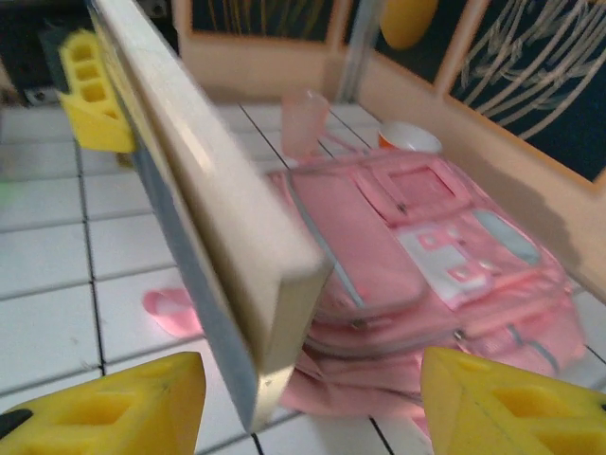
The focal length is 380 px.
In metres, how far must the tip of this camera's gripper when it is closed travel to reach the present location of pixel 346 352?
0.25

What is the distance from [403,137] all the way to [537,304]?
40.6cm

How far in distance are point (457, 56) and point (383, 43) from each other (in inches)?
8.73

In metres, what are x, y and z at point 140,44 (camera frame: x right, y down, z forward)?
(-0.051, -0.059, 0.116)

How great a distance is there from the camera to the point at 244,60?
0.80m

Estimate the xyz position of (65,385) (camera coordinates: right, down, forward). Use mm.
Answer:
(-193, 125, 301)

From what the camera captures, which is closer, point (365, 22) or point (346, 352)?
point (346, 352)

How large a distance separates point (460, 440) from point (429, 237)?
0.40 meters

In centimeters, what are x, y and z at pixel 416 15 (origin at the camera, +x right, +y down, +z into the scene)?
(23.2, -44.1, 75.9)

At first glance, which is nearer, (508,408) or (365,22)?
(508,408)

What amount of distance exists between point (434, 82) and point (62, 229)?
693 mm

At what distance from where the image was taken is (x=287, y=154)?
650 mm

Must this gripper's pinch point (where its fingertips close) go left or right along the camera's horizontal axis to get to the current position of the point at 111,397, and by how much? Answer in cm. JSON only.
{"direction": "left", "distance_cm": 3.9}

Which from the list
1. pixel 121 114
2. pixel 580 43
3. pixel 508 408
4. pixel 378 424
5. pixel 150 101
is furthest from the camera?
pixel 580 43

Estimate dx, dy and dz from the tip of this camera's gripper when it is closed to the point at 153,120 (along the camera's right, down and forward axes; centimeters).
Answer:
(-4.8, -6.9, 2.3)

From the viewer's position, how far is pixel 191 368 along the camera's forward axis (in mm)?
84

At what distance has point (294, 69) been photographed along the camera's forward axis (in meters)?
0.87

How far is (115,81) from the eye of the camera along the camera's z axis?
6.70 inches

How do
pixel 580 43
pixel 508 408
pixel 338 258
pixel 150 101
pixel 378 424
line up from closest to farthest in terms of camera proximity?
pixel 508 408
pixel 150 101
pixel 378 424
pixel 338 258
pixel 580 43

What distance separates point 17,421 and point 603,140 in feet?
2.18

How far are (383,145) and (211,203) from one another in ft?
2.01

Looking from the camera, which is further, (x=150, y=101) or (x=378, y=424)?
(x=378, y=424)

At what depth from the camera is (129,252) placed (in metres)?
0.42

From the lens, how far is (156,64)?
4.34 inches

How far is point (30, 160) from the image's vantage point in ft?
1.68

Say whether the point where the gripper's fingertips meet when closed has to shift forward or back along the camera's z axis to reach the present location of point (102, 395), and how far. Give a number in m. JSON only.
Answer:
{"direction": "back", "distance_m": 0.022}

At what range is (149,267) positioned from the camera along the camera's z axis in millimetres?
408
